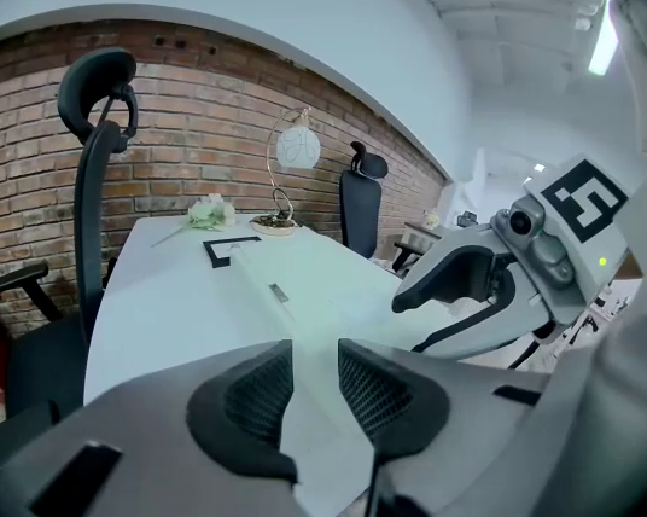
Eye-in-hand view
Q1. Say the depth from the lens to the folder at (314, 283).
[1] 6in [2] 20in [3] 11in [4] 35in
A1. [3]

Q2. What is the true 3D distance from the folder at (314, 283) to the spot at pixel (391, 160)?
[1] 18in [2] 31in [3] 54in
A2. [3]

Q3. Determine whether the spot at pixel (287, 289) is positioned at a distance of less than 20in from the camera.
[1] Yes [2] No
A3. [1]

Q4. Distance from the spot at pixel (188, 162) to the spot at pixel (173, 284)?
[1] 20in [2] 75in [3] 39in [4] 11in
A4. [1]

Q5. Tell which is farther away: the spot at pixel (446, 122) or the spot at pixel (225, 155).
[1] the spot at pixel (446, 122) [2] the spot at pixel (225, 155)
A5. [1]

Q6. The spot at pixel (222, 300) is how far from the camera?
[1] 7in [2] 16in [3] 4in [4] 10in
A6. [4]

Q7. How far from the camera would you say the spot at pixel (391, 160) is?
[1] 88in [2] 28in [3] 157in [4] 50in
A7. [4]

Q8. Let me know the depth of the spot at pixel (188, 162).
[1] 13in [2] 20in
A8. [2]

